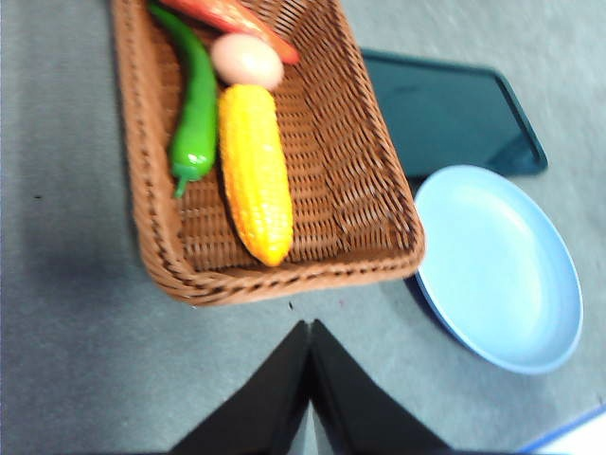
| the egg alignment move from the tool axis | 5 cm left; 8 cm up. |
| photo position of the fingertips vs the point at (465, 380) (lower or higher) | Higher. |
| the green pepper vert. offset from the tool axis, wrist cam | 4 cm up. |
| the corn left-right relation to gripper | Left. |
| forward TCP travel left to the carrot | 28 cm. |
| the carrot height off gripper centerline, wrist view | 11 cm up. |
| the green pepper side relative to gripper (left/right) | Left. |
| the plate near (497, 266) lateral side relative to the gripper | Right. |
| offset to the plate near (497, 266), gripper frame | 18 cm right; 12 cm down; 28 cm forward. |
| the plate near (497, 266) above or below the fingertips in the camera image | Above. |
